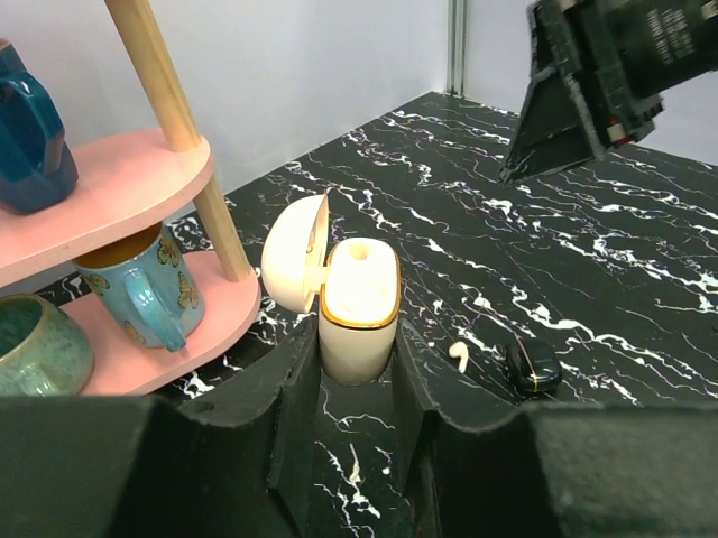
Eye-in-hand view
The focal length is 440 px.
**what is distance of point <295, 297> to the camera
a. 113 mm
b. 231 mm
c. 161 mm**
a

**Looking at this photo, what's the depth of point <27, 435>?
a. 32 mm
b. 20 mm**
a

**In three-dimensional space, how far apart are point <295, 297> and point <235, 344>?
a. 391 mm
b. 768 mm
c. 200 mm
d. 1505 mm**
a

